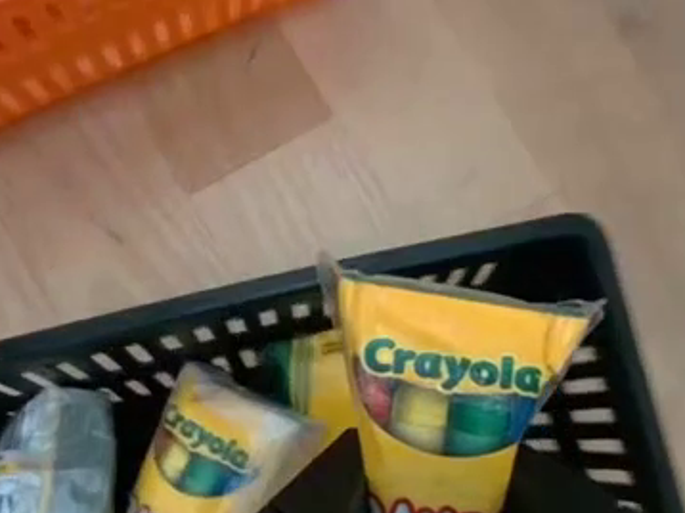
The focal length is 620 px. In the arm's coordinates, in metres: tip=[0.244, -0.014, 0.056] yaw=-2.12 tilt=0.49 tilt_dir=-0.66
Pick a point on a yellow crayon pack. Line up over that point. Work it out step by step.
Yellow crayon pack: pixel (452, 429)
Going straight down, the gripper lands at: (420, 449)
Error right in the image ≈ 0.000 m
Error up in the image ≈ 0.004 m
Image right, in the arm's axes = (cos(yaw), sin(yaw)) = (cos(-2.12), sin(-2.12)) = (-0.522, -0.853)
Image up, in the arm's axes = (-sin(yaw), cos(yaw)) = (0.853, -0.522)
Move = error right · image right + error up · image up = 0.000 · (-0.522, -0.853) + 0.004 · (0.853, -0.522) = (0.003, -0.002) m
Target = tip + move = (0.244, -0.014) + (0.003, -0.002) = (0.247, -0.016) m
Distance to move = √(0.003² + (-0.002)²) = 0.004 m
Lined up already (within 0.02 m)? 0.004 < 0.02, so yes
